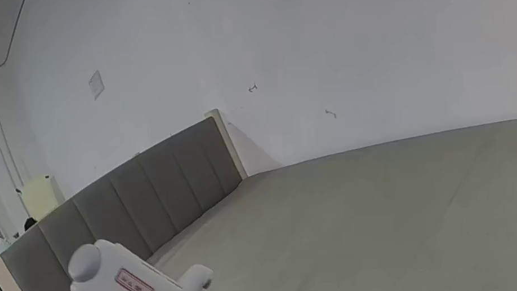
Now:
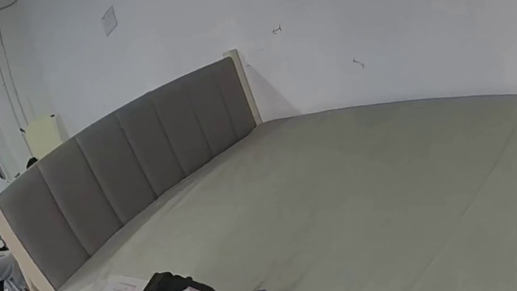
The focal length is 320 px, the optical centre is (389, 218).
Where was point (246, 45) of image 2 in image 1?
[226, 104]
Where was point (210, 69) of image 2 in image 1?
[194, 129]
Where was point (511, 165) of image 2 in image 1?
[469, 193]
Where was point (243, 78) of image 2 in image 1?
[225, 136]
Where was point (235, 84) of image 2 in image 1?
[219, 142]
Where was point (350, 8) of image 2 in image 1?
[317, 61]
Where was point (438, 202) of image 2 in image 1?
[400, 236]
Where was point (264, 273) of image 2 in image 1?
out of view
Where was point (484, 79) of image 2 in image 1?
[448, 114]
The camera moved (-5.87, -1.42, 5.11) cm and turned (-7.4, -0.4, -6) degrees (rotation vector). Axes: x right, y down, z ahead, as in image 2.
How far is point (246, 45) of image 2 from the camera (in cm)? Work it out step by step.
Same point in image 1: (226, 104)
Lens distortion: too large to triangulate
Estimated depth ~ 123.1 cm
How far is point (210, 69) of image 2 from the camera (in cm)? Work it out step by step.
Same point in image 1: (194, 129)
Lens distortion: too large to triangulate
Estimated depth ~ 112.9 cm
